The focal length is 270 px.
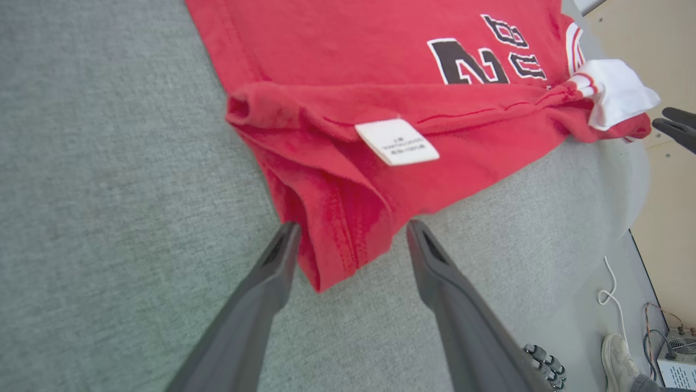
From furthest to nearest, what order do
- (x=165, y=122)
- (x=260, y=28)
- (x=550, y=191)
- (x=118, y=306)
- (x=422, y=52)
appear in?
(x=550, y=191) → (x=422, y=52) → (x=260, y=28) → (x=165, y=122) → (x=118, y=306)

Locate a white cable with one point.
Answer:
[621, 313]

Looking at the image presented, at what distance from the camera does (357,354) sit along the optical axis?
12.0 centimetres

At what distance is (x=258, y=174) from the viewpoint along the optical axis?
0.119m

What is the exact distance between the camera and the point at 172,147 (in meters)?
0.108

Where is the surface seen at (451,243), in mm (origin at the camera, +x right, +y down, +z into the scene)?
(62, 32, 158)

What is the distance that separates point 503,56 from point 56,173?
0.291 m

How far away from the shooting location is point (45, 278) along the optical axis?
83 mm

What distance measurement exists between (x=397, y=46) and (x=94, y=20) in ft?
0.509

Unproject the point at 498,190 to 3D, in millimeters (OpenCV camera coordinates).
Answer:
(107, 1, 187)

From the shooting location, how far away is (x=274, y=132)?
0.355 feet

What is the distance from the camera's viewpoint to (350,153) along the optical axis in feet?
0.417

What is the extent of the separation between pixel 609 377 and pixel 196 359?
137.8cm

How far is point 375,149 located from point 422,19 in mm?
134

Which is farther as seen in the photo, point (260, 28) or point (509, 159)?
point (509, 159)

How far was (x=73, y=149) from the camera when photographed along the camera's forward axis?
9.5cm

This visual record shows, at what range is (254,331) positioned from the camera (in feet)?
0.211

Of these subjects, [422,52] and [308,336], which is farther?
[422,52]
